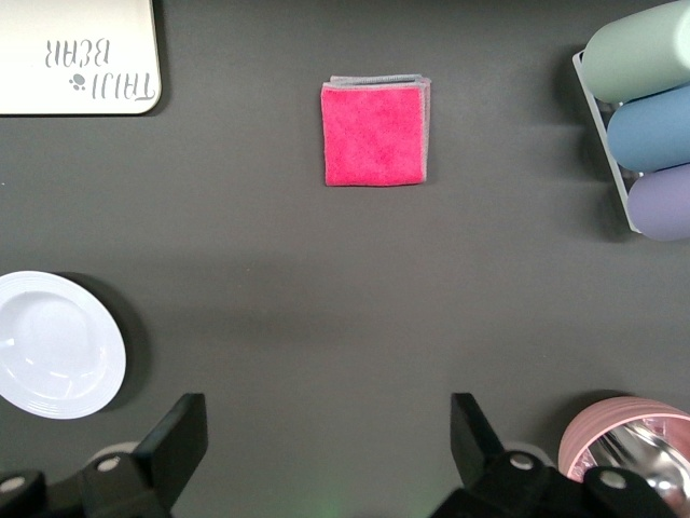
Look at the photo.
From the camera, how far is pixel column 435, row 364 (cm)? Approximately 57.0 cm.
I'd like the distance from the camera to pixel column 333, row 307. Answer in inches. Approximately 22.0 in.
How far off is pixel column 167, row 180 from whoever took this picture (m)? Approximately 0.530 m.
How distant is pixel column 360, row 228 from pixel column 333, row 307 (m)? Approximately 0.112 m.
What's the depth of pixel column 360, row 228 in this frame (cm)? Approximately 52.8 cm.
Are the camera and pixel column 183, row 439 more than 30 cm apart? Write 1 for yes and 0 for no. 0
